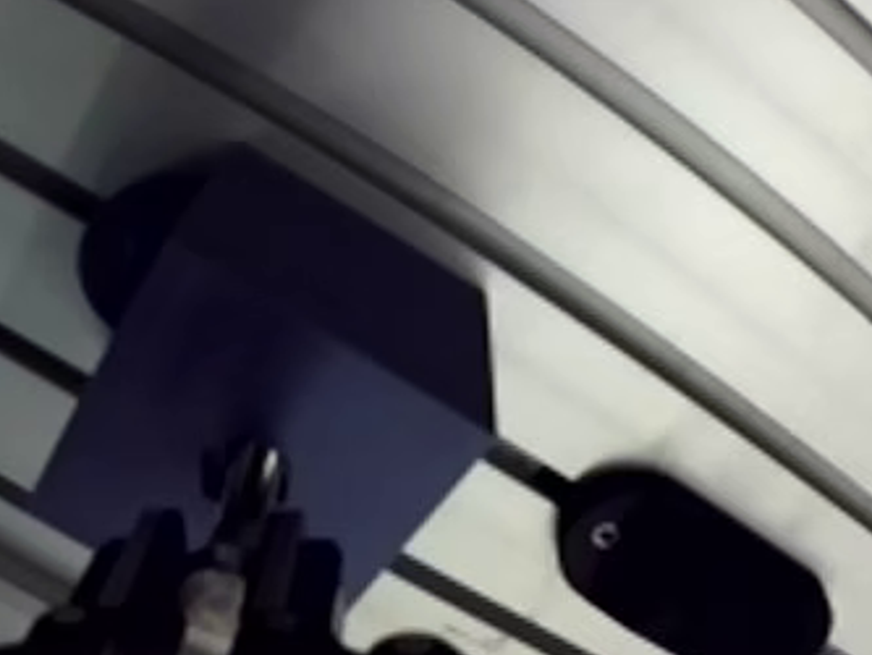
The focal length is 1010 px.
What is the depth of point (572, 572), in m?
0.289
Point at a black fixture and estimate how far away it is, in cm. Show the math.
Location: (690, 575)
Edges: (649, 640), (730, 517)
Span in the image = sqrt((730 - 649)**2 + (640 - 517)**2) = 147 px
Physical span ~ 4.4 cm
Depth = focal length * physical span / span in the image = 1010 * 4.4 / 147 = 30.2 cm
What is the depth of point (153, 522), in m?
0.164
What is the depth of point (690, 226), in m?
0.241
